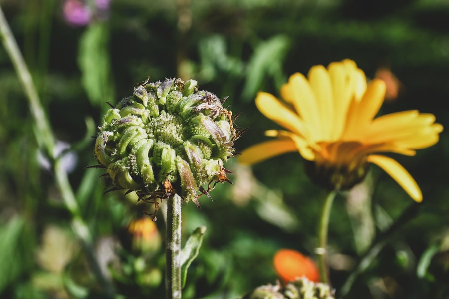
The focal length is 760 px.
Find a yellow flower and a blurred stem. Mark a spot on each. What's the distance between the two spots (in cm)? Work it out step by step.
Yellow flower: at (342, 127), depth ≈ 19.8 cm
Blurred stem: at (324, 236), depth ≈ 18.8 cm
Offset across the image ≈ 2.8 cm
Depth offset = 19.8 - 18.8 = 1.0 cm
Straight-line distance = √(offset across the image² + depth offset²) = √(2.8² + 1.0²) = 3.0 cm
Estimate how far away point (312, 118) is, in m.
0.196
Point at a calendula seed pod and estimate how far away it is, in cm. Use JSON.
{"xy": [167, 141], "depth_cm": 14.8}
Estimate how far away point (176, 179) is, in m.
0.145
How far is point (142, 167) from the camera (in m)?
0.144
